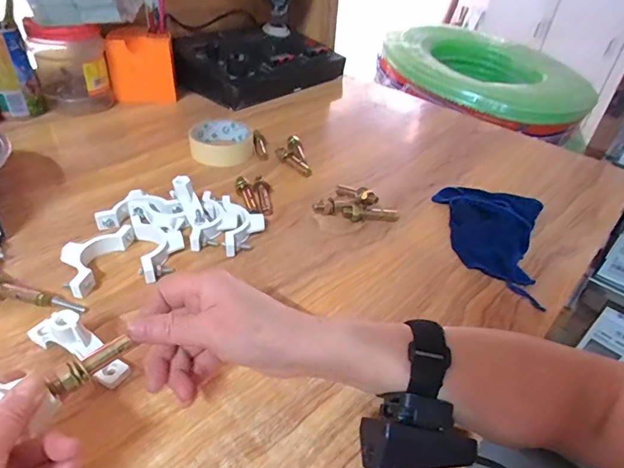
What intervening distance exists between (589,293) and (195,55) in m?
0.94

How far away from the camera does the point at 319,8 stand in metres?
0.93

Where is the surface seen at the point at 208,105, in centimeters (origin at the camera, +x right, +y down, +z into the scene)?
(-17.8, -22.3, 75.3)

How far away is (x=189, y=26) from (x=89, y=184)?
51.1cm

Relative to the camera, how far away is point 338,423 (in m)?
0.30

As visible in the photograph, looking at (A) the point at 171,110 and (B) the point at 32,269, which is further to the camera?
(A) the point at 171,110

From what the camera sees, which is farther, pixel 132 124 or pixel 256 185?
pixel 132 124

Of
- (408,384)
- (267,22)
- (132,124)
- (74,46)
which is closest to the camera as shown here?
(408,384)

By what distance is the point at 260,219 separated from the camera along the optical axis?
0.47 metres

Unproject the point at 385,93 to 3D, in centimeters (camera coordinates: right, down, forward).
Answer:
(14.2, -27.2, 83.6)

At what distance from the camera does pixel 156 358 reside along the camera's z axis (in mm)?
273

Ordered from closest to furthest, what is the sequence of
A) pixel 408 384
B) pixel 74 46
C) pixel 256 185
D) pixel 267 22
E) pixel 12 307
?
pixel 408 384
pixel 12 307
pixel 256 185
pixel 74 46
pixel 267 22

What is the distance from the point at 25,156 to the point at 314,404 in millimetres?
494

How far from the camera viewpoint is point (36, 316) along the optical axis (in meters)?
0.36

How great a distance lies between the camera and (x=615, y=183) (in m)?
0.71

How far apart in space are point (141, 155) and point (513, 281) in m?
0.49

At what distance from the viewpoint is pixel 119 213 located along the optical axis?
462 millimetres

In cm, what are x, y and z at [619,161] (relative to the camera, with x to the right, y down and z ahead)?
(50.8, -12.0, 70.4)

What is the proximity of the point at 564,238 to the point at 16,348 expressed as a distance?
56.5cm

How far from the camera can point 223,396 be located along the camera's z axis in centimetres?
31.2

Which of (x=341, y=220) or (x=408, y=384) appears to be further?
(x=341, y=220)

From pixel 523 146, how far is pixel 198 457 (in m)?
0.70

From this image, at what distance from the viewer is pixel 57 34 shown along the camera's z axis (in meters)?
0.65
